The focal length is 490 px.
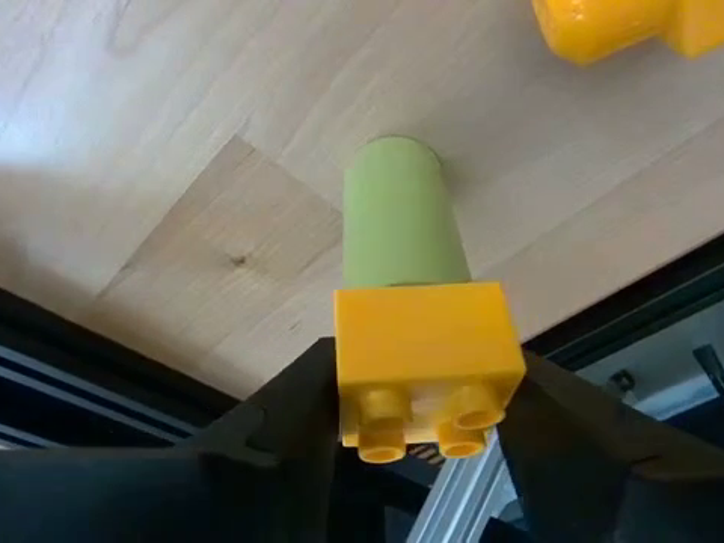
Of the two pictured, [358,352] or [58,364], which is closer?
[358,352]

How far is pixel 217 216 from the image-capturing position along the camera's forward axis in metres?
0.157

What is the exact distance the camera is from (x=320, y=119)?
0.136 m

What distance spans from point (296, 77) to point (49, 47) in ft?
0.203

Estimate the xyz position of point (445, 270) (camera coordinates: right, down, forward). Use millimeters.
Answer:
(18, 0, 103)

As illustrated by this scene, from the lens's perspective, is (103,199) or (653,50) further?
(103,199)

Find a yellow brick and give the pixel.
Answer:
(426, 367)

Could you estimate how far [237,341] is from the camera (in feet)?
0.661

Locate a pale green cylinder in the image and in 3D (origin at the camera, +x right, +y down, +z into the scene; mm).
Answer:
(397, 211), at (8, -14, 115)

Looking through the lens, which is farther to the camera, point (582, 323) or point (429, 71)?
point (582, 323)

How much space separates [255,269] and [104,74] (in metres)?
0.075

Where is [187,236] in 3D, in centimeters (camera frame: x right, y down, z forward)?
(-5.8, -1.2, 16.3)

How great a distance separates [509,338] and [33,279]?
6.74 inches

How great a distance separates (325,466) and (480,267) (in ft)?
0.363

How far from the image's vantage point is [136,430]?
0.227 meters

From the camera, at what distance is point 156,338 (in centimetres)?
19.9

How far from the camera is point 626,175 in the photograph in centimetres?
15.0

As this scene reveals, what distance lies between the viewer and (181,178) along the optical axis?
0.485 ft

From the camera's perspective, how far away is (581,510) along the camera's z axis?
0.067m
